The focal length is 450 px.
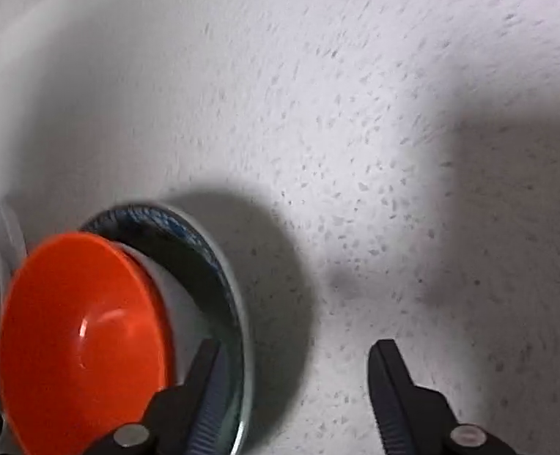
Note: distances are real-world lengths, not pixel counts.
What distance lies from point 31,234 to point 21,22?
0.379 m

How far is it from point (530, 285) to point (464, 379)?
4.2 cm

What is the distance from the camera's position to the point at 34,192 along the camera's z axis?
332mm

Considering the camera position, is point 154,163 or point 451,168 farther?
point 154,163

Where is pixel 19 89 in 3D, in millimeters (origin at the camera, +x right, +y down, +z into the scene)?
(-291, -155, 422)

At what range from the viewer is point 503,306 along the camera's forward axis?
14.9 cm

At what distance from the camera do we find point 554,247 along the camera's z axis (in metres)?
0.144

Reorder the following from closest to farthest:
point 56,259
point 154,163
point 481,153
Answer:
1. point 481,153
2. point 56,259
3. point 154,163

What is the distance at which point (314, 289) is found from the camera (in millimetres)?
188

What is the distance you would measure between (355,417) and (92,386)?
0.128 meters

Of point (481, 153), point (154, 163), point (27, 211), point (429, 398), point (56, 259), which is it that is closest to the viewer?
point (429, 398)

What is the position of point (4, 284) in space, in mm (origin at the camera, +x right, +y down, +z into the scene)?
(-200, 41, 279)

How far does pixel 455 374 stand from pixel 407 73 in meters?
0.133

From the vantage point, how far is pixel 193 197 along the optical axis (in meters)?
0.237

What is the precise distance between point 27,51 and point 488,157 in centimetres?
51.2

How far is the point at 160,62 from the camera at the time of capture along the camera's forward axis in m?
0.290

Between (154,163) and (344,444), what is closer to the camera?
(344,444)

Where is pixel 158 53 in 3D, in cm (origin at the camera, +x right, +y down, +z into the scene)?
(-8.7, -12.4, 29.5)

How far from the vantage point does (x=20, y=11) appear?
0.491 m

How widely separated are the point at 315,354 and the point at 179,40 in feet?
0.748

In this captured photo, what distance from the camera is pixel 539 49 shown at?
164 millimetres

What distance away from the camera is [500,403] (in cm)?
13.9

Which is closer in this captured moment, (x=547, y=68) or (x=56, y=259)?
(x=547, y=68)
